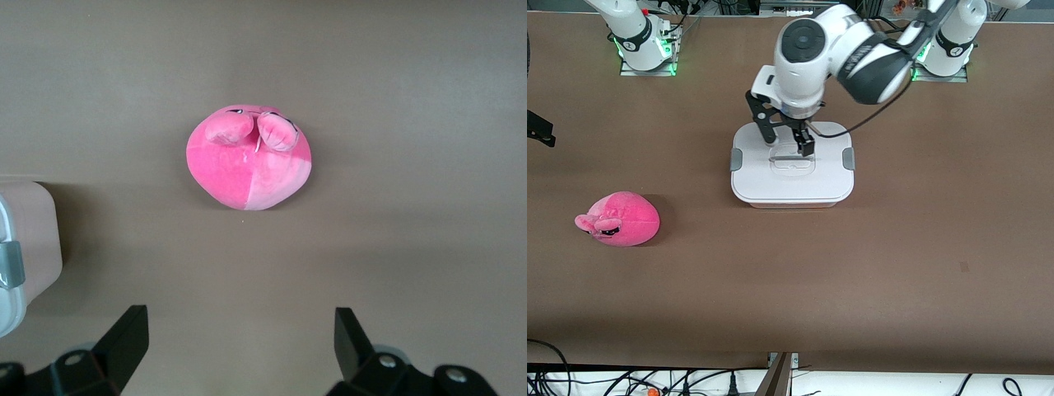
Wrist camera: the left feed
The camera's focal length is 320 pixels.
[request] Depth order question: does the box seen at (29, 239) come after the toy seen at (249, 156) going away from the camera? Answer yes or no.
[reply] Yes.
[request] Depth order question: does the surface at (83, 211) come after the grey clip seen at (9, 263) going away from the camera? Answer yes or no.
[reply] Yes.
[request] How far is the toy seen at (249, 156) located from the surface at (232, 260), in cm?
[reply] 24.4 cm.
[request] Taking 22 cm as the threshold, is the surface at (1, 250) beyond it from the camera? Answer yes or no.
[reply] Yes.
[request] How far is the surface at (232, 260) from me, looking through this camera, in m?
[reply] 0.586 m.
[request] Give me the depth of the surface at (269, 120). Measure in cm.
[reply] 37.2 cm.
